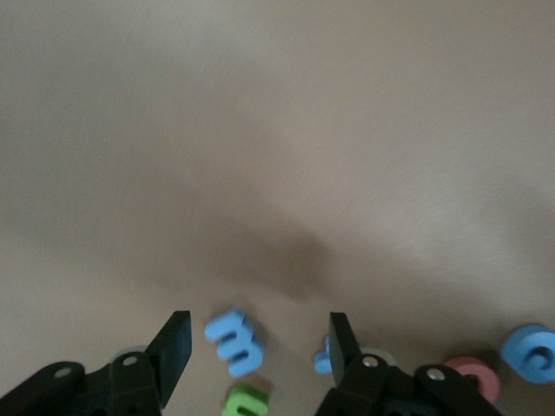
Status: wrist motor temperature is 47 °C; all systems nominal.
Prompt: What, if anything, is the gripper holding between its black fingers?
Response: Nothing is being held

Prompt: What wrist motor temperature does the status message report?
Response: The reported wrist motor temperature is 47 °C.

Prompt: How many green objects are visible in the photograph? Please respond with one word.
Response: One

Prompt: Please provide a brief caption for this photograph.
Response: Colourful letter-like shapes on a beige surface

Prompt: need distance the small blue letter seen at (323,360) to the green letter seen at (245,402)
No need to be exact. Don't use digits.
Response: five centimetres

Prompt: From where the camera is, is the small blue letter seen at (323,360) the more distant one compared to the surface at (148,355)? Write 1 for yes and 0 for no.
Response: 1

